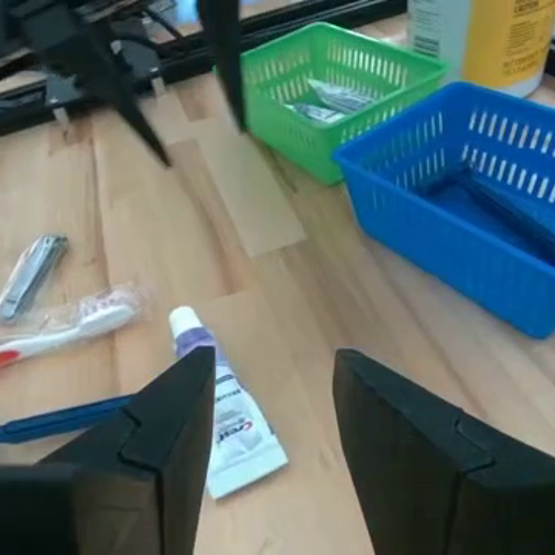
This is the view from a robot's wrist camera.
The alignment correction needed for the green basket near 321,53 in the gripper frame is 0.063 m to the right and 0.088 m up.
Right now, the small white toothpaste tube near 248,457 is 0.126 m from the gripper tips.
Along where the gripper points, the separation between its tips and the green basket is 0.382 m.
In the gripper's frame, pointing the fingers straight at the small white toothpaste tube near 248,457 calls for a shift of 0.005 m to the left and 0.095 m down.
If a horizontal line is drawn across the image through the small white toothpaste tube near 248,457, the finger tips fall above it.
